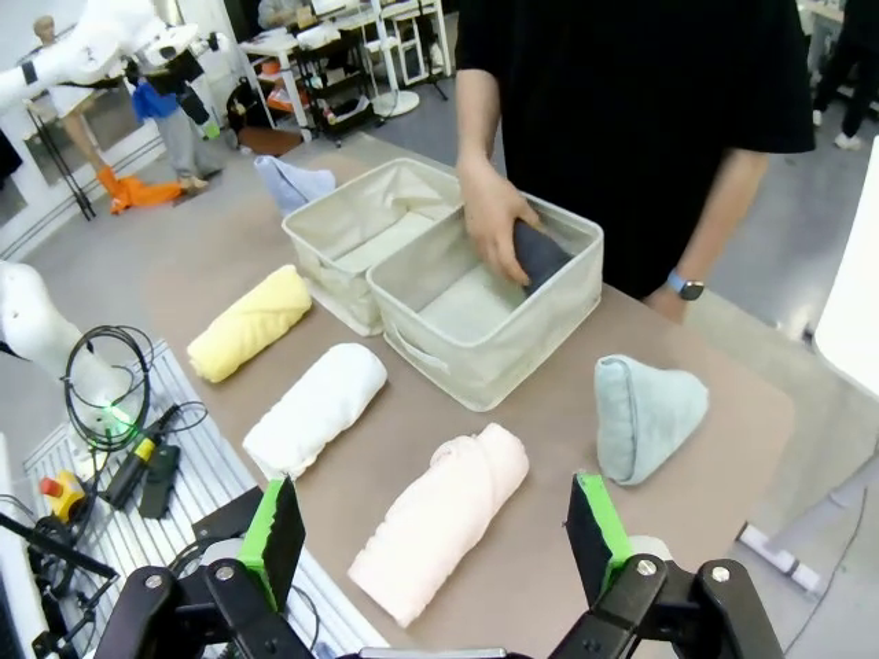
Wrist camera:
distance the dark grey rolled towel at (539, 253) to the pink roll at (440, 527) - 395 millimetres.
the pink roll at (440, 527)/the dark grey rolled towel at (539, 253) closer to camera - The pink roll.
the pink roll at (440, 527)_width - 99 millimetres.
